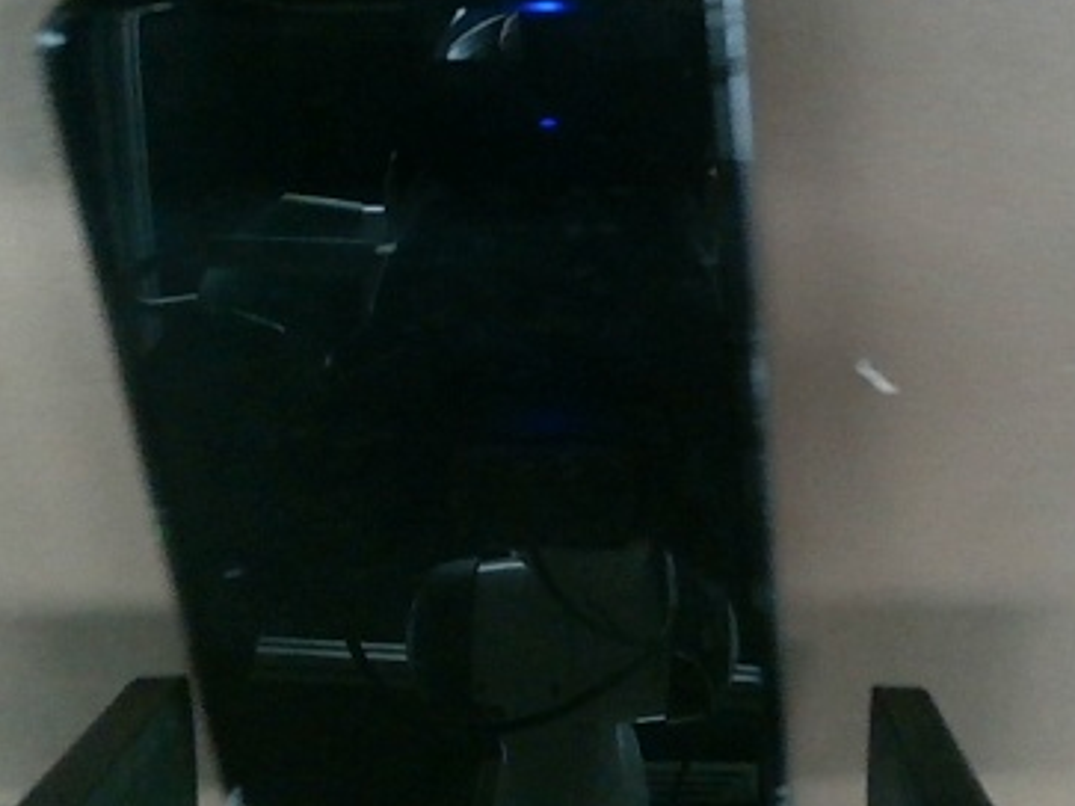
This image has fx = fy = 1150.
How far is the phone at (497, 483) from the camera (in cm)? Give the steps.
Actual span ≈ 7.0 cm
Opposite edges: (159, 517), (763, 457)
Span in the image = √((763 − 159)² + (517 − 457)²) = 607 px
Distance from the camera = focal length × actual span ÷ span in the image = 1150 × 7.0 ÷ 607 = 13.3 cm
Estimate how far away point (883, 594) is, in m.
0.153
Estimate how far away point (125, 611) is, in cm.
14.9
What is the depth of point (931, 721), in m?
0.135
